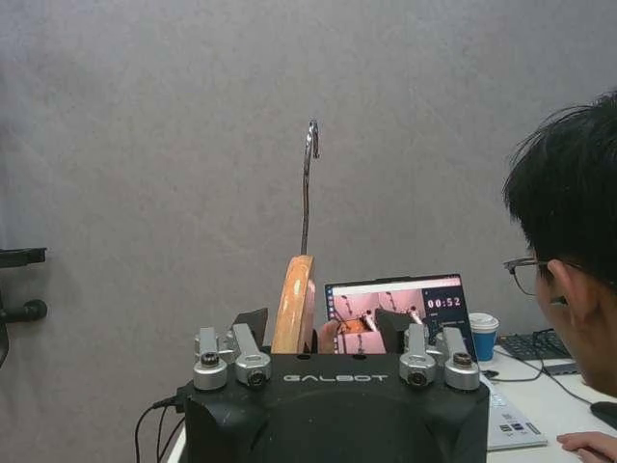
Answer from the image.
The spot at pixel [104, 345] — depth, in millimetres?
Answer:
906 millimetres
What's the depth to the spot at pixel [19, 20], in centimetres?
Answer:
84.0 centimetres
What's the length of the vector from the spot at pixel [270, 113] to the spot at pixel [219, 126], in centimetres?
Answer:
12.3 centimetres
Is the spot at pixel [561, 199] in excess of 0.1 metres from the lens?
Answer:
Yes
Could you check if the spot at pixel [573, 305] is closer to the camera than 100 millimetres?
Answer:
No
